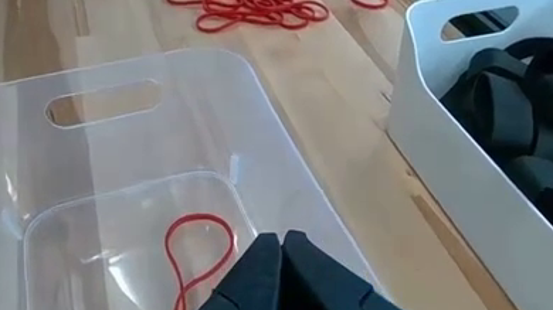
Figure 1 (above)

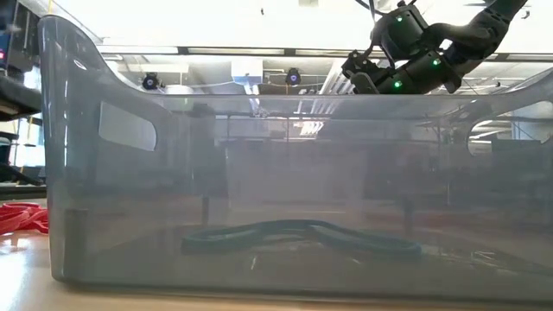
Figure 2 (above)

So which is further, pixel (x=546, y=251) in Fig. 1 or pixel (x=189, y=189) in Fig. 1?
pixel (x=189, y=189) in Fig. 1
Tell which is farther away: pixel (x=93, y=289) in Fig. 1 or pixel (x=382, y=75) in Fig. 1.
pixel (x=382, y=75) in Fig. 1
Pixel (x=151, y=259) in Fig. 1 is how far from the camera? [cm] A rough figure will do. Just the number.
23
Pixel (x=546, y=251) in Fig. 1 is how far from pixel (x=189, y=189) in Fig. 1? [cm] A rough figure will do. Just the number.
18
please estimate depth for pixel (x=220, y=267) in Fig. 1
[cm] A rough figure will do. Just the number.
23
